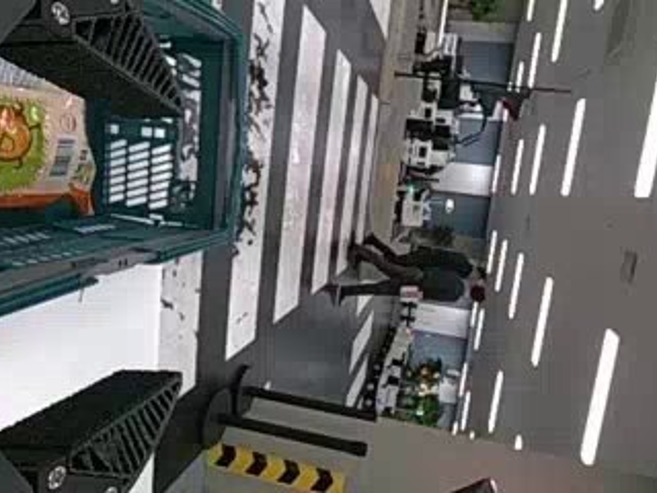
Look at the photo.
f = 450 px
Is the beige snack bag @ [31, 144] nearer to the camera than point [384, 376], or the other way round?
The beige snack bag @ [31, 144].
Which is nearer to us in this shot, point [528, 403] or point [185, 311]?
Point [185, 311].
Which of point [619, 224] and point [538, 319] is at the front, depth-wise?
Point [619, 224].
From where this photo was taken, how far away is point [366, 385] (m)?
About 9.10m.
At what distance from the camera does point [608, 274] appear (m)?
About 4.06m.
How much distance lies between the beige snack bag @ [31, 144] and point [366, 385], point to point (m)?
About 9.30m.
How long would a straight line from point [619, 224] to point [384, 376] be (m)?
About 6.38m.
